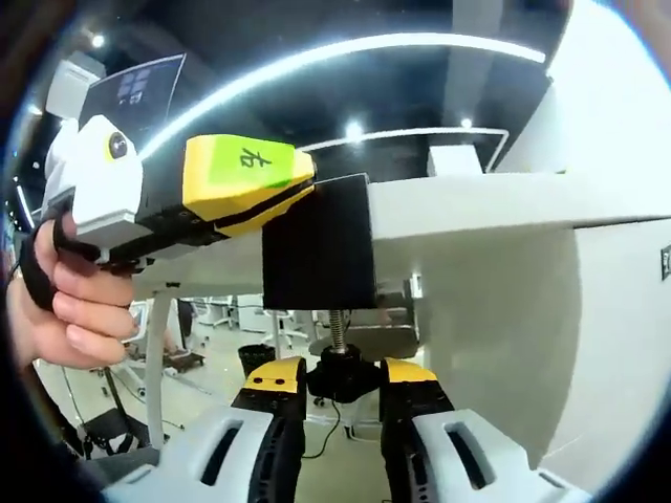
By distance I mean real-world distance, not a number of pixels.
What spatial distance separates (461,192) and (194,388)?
1.704 metres

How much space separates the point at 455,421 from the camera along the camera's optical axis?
0.048 metres

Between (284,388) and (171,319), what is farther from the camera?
(171,319)

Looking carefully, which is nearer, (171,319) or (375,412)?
(375,412)

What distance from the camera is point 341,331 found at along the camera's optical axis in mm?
102

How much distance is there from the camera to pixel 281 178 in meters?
0.071

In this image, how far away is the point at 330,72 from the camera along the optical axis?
1.851 meters

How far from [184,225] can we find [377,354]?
909mm

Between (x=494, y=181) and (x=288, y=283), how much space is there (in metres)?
0.098

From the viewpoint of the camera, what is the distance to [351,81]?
199.4 cm

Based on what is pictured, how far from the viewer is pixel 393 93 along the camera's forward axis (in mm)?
2200

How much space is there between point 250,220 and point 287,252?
0.068ft

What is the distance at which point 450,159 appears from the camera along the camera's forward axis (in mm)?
2802

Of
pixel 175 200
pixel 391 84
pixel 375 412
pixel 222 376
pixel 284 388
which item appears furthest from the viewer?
pixel 391 84

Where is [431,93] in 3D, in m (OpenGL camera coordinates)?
(1.089, 2.034, -2.143)

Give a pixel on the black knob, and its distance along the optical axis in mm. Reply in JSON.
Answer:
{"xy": [341, 369], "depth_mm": 94}

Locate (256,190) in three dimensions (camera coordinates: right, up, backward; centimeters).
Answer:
(-3.0, 2.1, -6.7)

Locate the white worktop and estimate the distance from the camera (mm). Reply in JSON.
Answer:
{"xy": [493, 199], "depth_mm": 76}

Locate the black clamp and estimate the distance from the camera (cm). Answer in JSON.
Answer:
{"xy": [318, 243], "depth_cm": 8.5}

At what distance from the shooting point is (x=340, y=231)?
0.083 metres
